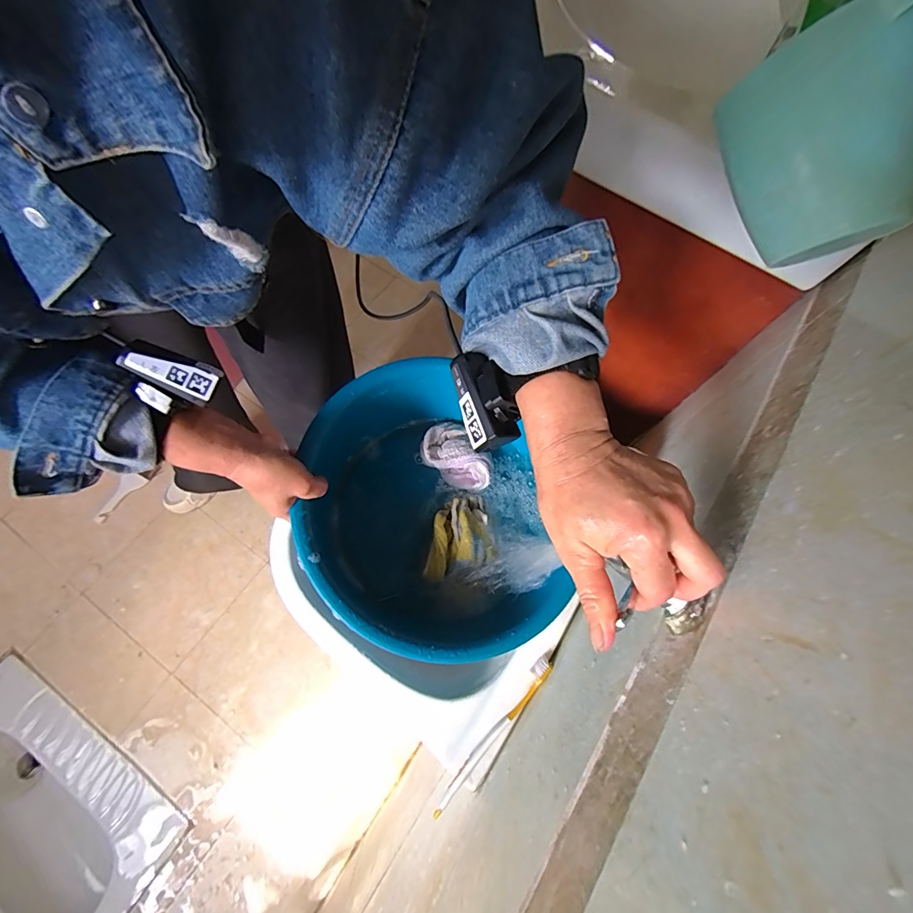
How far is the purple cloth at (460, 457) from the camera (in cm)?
58.7
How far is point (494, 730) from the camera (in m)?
0.42
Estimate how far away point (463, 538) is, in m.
0.54
